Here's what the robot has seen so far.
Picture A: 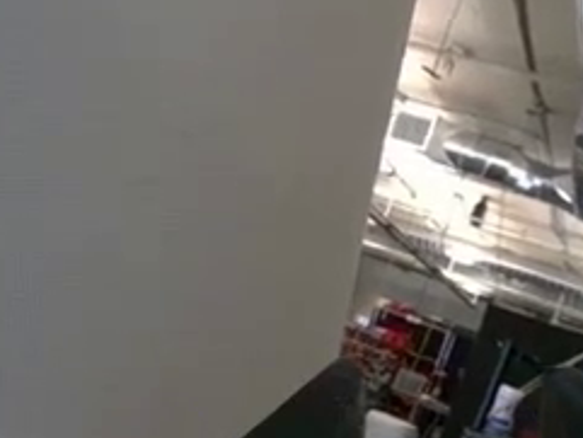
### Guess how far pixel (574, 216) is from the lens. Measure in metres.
About 4.92 m.

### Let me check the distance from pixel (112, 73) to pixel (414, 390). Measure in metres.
About 4.78 m.

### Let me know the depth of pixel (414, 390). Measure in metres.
About 4.74 m.

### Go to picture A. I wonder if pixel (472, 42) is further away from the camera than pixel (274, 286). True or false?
True.

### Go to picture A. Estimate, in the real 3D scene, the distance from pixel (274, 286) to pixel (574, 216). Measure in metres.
About 5.09 m.

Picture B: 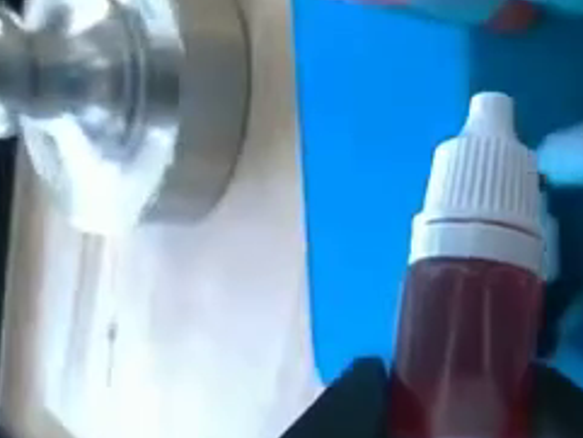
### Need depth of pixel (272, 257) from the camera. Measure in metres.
About 0.32 m.

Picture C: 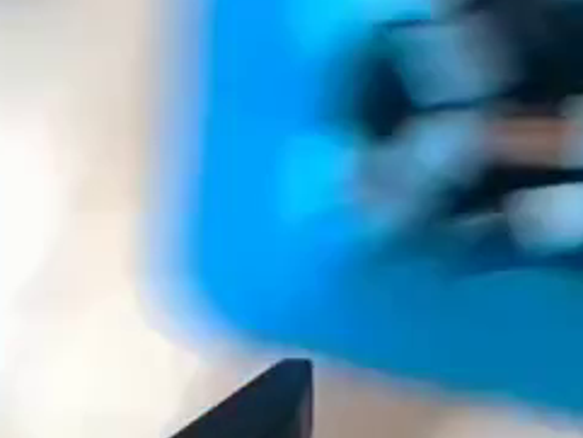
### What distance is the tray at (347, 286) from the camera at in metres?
About 0.18 m.

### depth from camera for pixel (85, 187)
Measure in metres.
About 0.24 m.

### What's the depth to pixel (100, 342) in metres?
About 0.25 m.

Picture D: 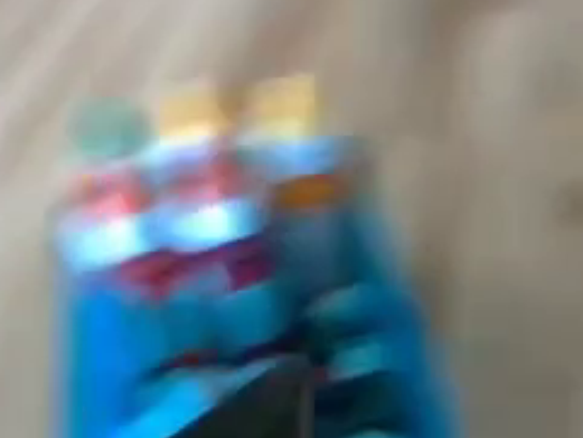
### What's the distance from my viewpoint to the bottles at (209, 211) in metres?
About 0.32 m.

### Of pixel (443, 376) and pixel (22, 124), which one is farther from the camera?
Pixel (22, 124).

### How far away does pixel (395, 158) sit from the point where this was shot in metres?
About 0.47 m.

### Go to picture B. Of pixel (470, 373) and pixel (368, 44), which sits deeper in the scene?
Pixel (368, 44).

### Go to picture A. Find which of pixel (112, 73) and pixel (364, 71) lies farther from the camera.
Pixel (364, 71).

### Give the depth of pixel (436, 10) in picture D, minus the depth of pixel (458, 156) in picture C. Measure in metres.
0.40 m.

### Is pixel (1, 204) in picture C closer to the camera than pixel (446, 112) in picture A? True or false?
True.

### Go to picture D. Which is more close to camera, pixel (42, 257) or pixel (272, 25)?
Pixel (42, 257).

